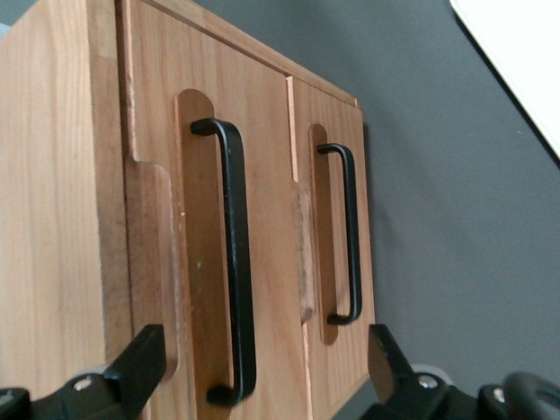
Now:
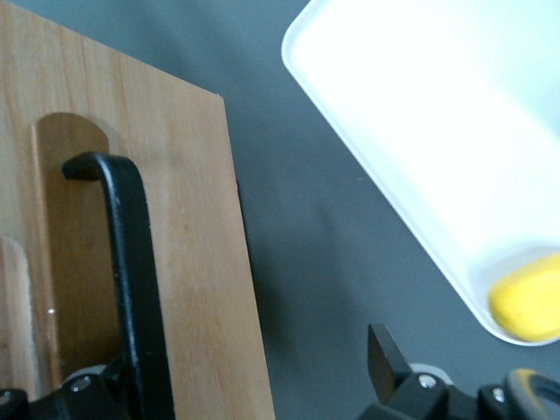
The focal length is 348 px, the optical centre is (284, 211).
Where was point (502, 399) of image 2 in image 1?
on the gripper
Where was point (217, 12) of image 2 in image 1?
out of view
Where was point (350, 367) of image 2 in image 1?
[476, 317]
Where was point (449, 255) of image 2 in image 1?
out of view
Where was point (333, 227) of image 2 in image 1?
[481, 179]
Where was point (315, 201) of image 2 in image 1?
[463, 151]
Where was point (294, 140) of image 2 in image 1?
[448, 87]
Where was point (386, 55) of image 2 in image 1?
out of view
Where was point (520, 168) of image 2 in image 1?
out of view
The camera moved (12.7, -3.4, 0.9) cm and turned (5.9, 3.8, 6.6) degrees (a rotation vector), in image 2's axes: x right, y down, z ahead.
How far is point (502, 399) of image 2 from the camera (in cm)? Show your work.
Match in image 1: it moves with the camera, so can't triangulate
Depth ≈ 8.7 cm
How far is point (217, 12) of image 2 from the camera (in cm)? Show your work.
Match in image 1: out of view, so can't triangulate
Depth ≈ 43.7 cm
